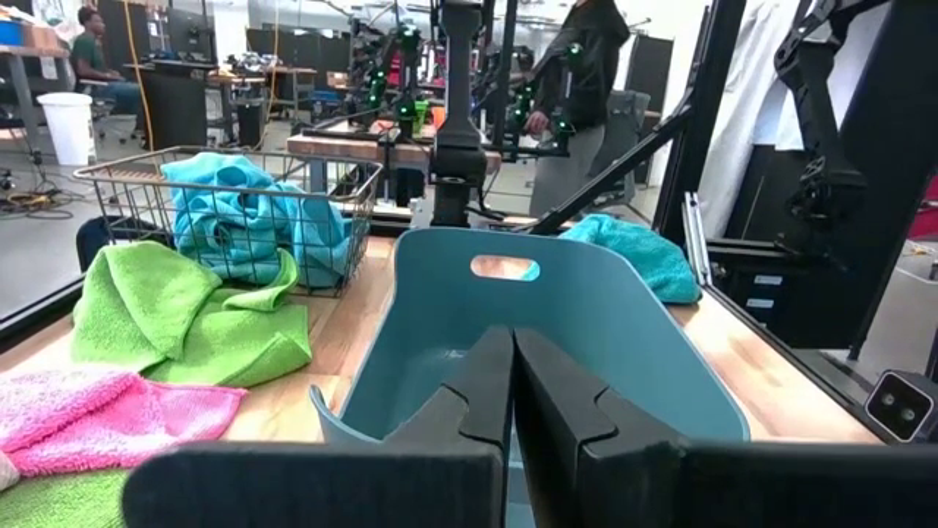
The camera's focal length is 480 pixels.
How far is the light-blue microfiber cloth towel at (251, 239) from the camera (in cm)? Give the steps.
Actual size ≈ 12.9 cm
Edges: (247, 282), (259, 169)
Size in pixels = √((259 − 247)² + (282 − 169)²) = 114 px
Distance from the camera = focal length × actual size / size in pixels = 480 × 12.9 / 114 = 54.3 cm
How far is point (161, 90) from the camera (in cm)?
490.5
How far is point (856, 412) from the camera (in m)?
0.41
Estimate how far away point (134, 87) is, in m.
4.86
